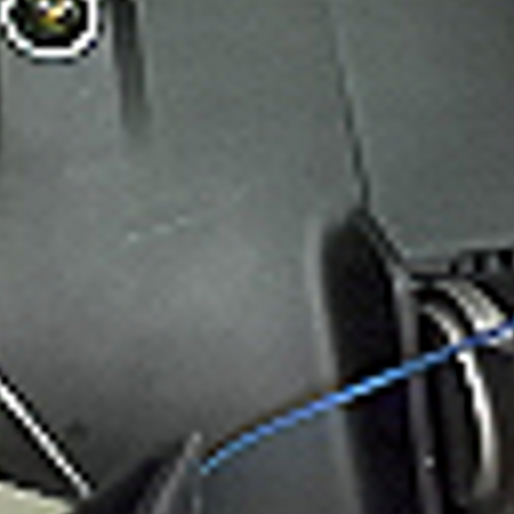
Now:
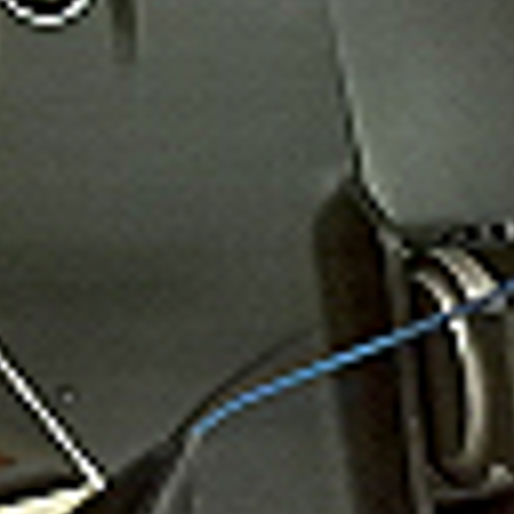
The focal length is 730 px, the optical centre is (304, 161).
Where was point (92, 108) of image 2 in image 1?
[100, 143]
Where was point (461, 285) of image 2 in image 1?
[469, 317]
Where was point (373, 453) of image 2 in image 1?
[385, 488]
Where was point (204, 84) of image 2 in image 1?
[211, 117]
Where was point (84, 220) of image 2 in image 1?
[93, 256]
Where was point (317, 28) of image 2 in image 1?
[323, 58]
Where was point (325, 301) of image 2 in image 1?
[334, 334]
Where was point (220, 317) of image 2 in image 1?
[230, 351]
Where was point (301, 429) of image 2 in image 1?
[312, 464]
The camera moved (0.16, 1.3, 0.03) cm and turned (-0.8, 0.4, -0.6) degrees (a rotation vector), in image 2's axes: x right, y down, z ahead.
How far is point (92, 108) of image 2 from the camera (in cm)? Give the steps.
Same point in image 1: (100, 143)
Lens distortion: small
Corrected for the turn = (100, 143) rotated by (0.8, -0.4, 0.6) degrees = (95, 131)
Parallax in y = 131 - 108 = 23 px
Pixels from centre = 131 - 161 = -30 px
Depth = (focal length · move down - pixels from centre · move ahead) / parallax = (730 · 1.3 - (-30) · 0.03) / 23 = (949 - (-0.9)) / 23 = 949.9 / 23 = 41.3 cm
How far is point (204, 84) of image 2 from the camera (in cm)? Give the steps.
Same point in image 1: (211, 117)
Lens distortion: small
Corrected for the turn = (211, 117) rotated by (0.8, -0.4, 0.6) degrees = (206, 106)
Parallax in y = 106 - 84 = 22 px
Pixels from centre = 106 - 161 = -55 px
Depth = (focal length · move down - pixels from centre · move ahead) / parallax = (730 · 1.3 - (-55) · 0.03) / 22 = (949 - (-1.65)) / 22 = 950.65 / 22 = 43.2 cm
